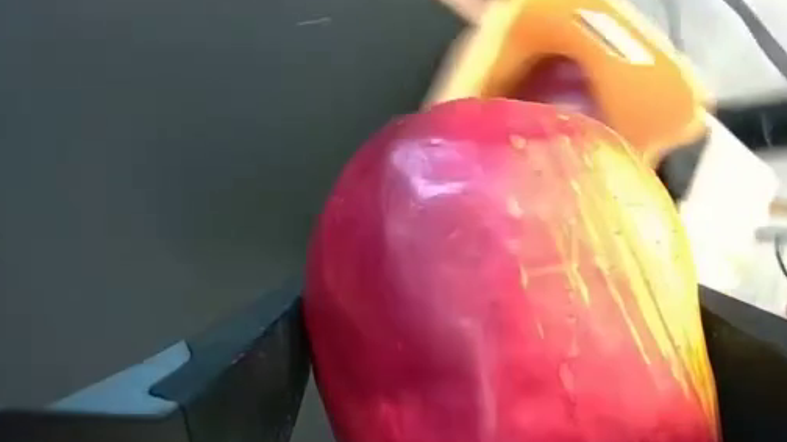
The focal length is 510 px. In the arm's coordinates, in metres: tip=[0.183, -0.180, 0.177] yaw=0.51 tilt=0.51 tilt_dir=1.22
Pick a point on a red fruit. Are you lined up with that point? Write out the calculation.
Red fruit: pixel (503, 308)
Going straight down, the gripper lands at: (503, 302)
Offset right in the picture ≈ -0.018 m
Offset up in the picture ≈ 0.008 m
Picture right, in the arm's axes = (cos(yaw), sin(yaw)) = (cos(0.51), sin(0.51)) = (0.873, 0.488)
Picture up, in the arm's axes = (-sin(yaw), cos(yaw)) = (-0.488, 0.873)
Move = offset right · picture right + offset up · picture up = -0.018 · (0.873, 0.488) + 0.008 · (-0.488, 0.873) = (-0.020, -0.002) m
Goal = tip + move = (0.183, -0.180) + (-0.020, -0.002) = (0.163, -0.182) m
Distance to move = √((-0.020)² + (-0.002)²) = 0.02010 m
Lined up (within 0.02 m)? 0.02010 ≥ 0.02, so no
